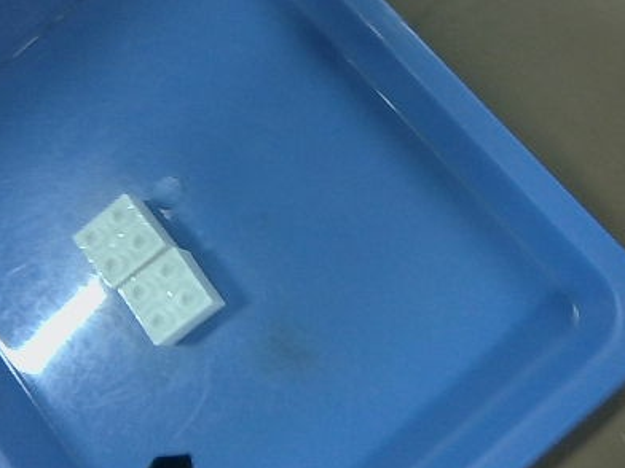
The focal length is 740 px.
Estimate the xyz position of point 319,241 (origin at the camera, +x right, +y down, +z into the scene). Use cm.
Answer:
(0.3, 0.3, 34.4)

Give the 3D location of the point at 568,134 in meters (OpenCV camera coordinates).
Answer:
(0.117, -0.046, 0.329)

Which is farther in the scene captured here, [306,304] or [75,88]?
[75,88]

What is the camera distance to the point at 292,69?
358 millimetres

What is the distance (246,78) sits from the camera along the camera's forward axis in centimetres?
36.2

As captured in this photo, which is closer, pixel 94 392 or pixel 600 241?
pixel 600 241

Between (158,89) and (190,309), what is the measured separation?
0.114 metres

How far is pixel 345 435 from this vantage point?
0.331m

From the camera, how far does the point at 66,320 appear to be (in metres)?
0.363

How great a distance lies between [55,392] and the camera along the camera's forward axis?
0.359 m

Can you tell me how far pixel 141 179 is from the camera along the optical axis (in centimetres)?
36.5

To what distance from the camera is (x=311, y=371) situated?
1.106 feet

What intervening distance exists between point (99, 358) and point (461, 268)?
0.174 meters

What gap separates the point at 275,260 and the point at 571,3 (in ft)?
0.608

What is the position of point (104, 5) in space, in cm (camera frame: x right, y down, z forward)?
(-10.7, -11.8, 38.3)

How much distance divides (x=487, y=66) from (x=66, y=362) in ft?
0.798

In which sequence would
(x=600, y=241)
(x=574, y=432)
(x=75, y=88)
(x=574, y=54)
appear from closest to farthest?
(x=600, y=241)
(x=574, y=432)
(x=574, y=54)
(x=75, y=88)

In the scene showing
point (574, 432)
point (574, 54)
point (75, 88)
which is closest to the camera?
point (574, 432)

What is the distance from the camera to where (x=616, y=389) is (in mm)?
311

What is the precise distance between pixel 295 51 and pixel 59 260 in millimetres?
153

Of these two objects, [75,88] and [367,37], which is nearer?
[367,37]

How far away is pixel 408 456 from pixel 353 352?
0.051m

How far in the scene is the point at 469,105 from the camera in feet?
1.012
